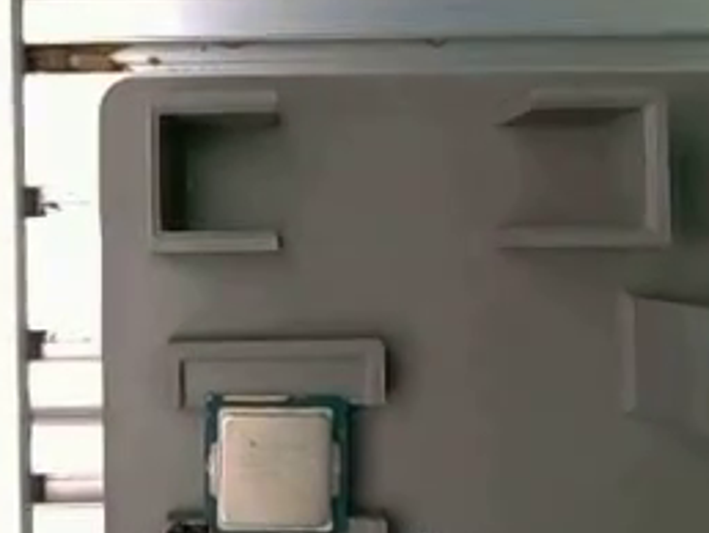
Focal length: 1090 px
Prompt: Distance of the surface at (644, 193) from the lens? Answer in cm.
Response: 26.8 cm

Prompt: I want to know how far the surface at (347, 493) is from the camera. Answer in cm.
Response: 29.9 cm

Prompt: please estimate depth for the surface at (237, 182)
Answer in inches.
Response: 11.6 in

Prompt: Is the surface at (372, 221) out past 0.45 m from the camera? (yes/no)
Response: no

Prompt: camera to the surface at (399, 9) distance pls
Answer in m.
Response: 0.305 m

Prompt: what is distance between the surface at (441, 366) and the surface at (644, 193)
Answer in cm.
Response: 7.2 cm

